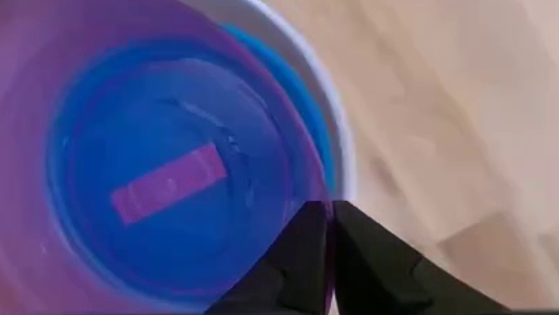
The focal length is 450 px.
[INFO] the point at (267, 193) camera depth (mm): 131
[INFO] farther target (the point at (547, 289), the point at (353, 284)): point at (547, 289)
[INFO] estimated depth of the point at (523, 182) (mm): 212
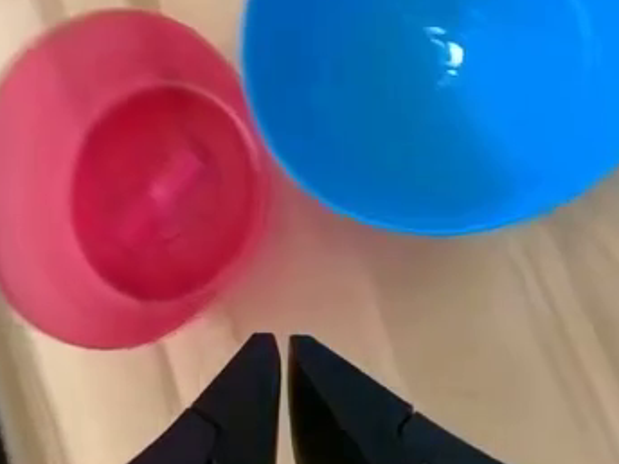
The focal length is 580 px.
[INFO] the point at (409, 254) camera depth (mm): 235
[INFO] estimated depth of the point at (461, 180) (mm): 216
